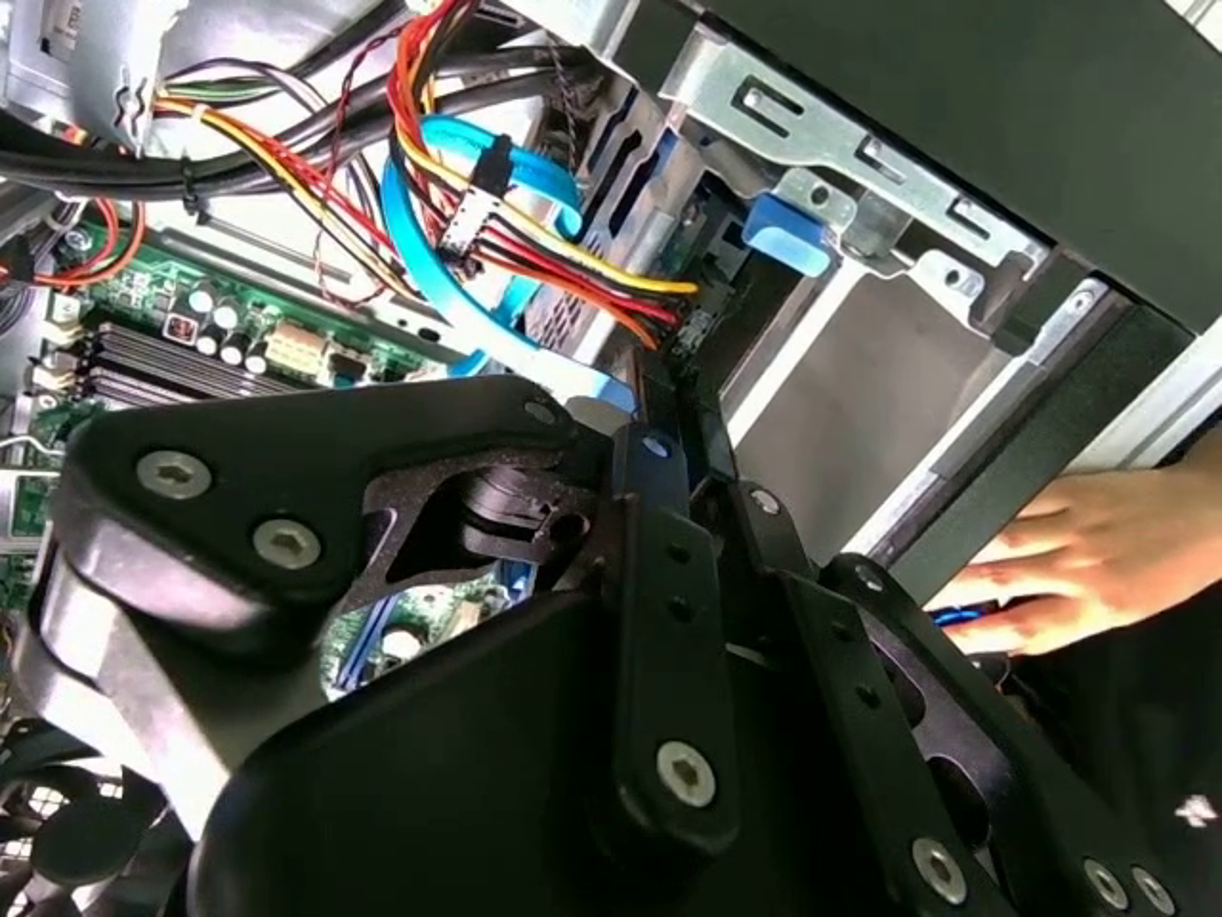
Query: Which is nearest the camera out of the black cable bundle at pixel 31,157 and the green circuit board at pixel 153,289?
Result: black cable bundle
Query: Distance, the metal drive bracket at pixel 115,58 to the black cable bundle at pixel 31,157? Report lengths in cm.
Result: 3.6
